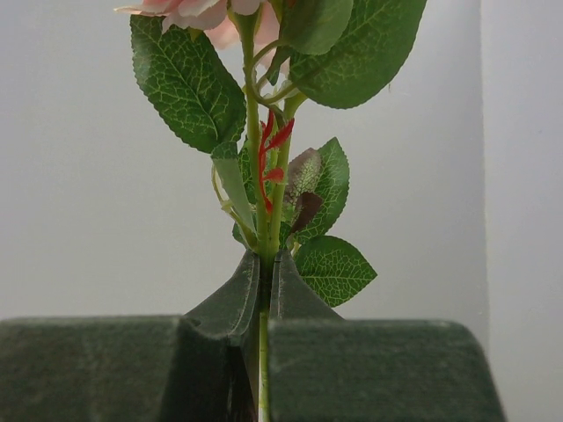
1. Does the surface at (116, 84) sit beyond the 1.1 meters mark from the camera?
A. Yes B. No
B
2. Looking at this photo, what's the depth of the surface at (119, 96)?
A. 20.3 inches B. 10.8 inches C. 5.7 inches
A
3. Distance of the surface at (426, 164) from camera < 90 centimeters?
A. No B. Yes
B
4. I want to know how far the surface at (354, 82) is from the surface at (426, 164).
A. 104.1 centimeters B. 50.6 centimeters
B
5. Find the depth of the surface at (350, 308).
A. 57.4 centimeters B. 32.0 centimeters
A
